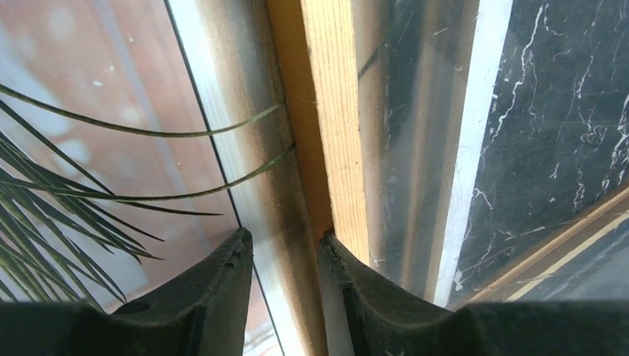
Query: Quick sanity check: the spot at pixel (497, 240) more than 20 centimetres out from the camera? (yes/no)
Result: Yes.
Query: Which is further off, the spot at pixel (267, 48) or the spot at pixel (571, 119)?
Result: The spot at pixel (571, 119) is more distant.
Query: I'd like to know which is nearer the camera: the spot at pixel (271, 142) or the spot at pixel (41, 142).
Result: The spot at pixel (41, 142), by the look of it.
Query: Which is the far one, the spot at pixel (396, 317) or the spot at pixel (567, 142)?
Result: The farther one is the spot at pixel (567, 142).
Query: Can you measure the spot at pixel (571, 119) to the spot at pixel (396, 317) in cm?
Result: My estimate is 24.4 centimetres.
